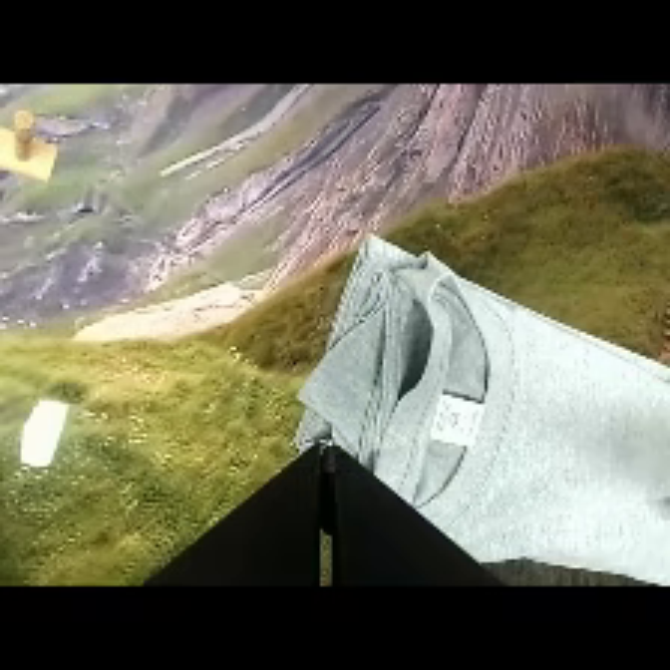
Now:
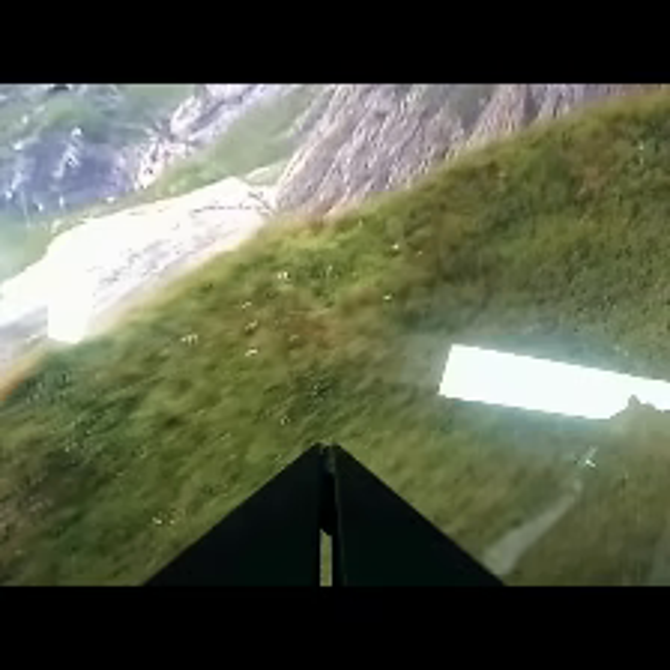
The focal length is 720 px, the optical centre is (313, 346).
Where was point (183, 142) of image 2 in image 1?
[186, 254]
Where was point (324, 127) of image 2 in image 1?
[304, 241]
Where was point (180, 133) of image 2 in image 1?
[184, 246]
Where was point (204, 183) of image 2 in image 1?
[204, 287]
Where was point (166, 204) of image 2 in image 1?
[171, 304]
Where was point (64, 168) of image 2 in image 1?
[87, 275]
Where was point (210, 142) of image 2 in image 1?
[209, 254]
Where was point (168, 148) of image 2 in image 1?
[174, 258]
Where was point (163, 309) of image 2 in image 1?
[166, 393]
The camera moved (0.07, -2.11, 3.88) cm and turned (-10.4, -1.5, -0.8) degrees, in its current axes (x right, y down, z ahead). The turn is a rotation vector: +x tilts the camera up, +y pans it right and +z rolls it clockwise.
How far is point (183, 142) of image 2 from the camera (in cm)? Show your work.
Match in image 1: (186, 254)
Lens distortion: small
With the camera's turn undone = (186, 254) rotated by (10.4, 1.5, 0.8) degrees = (203, 115)
Shift in y = 115 - 142 = -27 px
Pixels from centre = 115 - 346 = -231 px
Depth = (focal length * move down - pixels from centre * move ahead) / shift = (720 * (-2.11) - (-231) * 3.88) / (-27) = (-1519.2 - (-896.28)) / (-27) = -622.92 / (-27) = 23.1 cm
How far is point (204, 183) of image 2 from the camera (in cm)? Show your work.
Match in image 1: (204, 287)
Lens distortion: small
With the camera's turn undone = (204, 287) rotated by (10.4, 1.5, 0.8) degrees = (222, 151)
Shift in y = 151 - 183 = -32 px
Pixels from centre = 151 - 346 = -195 px
Depth = (focal length * move down - pixels from centre * move ahead) / shift = (720 * (-2.11) - (-195) * 3.88) / (-32) = (-1519.2 - (-756.6)) / (-32) = -762.6 / (-32) = 23.8 cm
